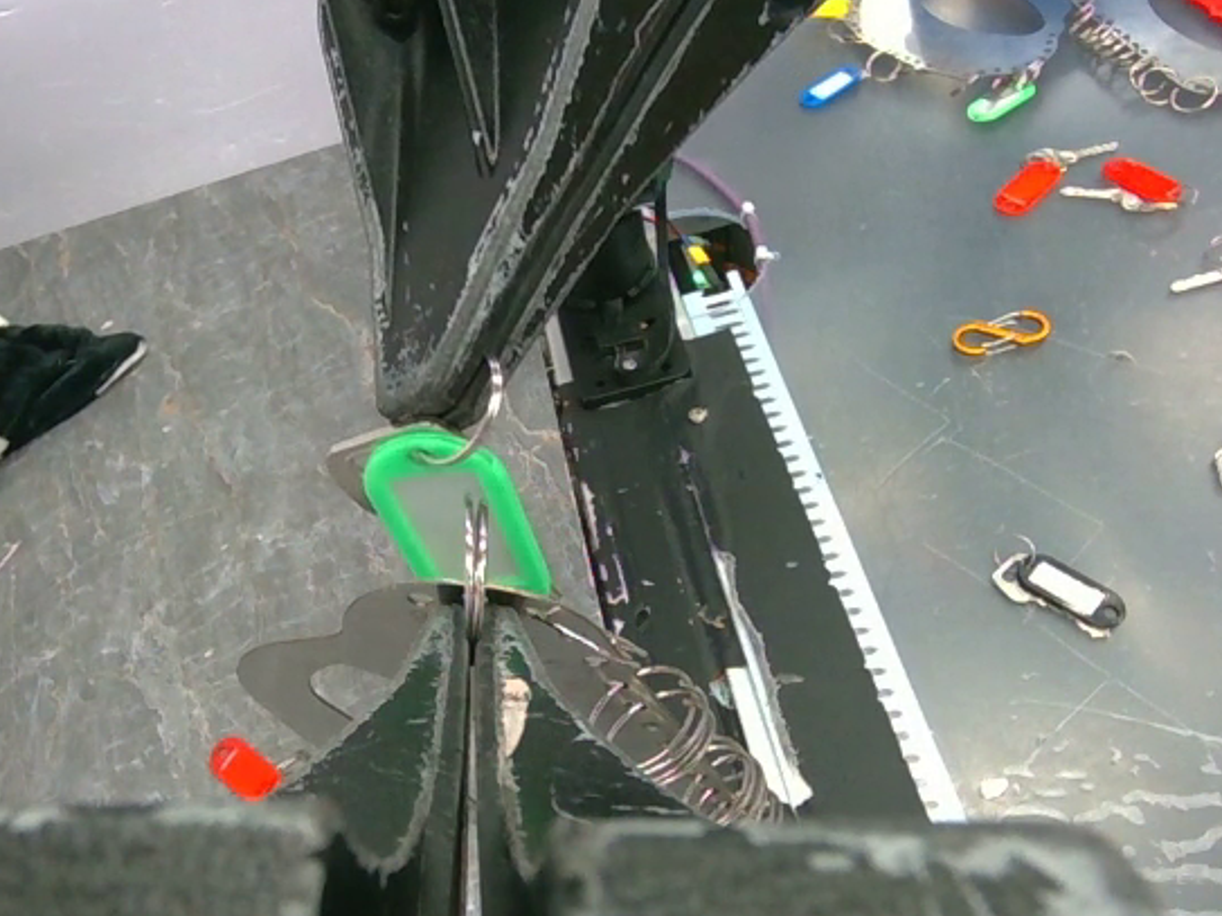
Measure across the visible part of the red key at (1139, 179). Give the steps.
Real span ~ 4.8 cm
Edge pixels: (1105, 162), (1179, 199)
Apparent span = sqrt((1179 - 1105)**2 + (199 - 162)**2) = 83 px
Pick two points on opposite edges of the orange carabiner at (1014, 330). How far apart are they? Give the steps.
Real span ~ 5.4 cm
Edge pixels: (953, 345), (1049, 322)
Apparent span = sqrt((1049 - 953)**2 + (345 - 322)**2) = 99 px
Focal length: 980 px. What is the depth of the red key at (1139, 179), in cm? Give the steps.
Depth = focal length * real span / apparent span = 980 * 4.8 / 83 = 56.7 cm
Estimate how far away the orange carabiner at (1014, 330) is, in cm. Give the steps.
Depth = focal length * real span / apparent span = 980 * 5.4 / 99 = 53.5 cm
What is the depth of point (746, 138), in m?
0.70
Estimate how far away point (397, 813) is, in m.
0.08
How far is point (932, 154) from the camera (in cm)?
63.9
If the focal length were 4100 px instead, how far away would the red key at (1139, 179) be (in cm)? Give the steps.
Depth = focal length * real span / apparent span = 4100 * 4.8 / 83 = 237.1 cm
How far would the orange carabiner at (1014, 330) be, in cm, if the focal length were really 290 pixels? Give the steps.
Depth = focal length * real span / apparent span = 290 * 5.4 / 99 = 15.8 cm
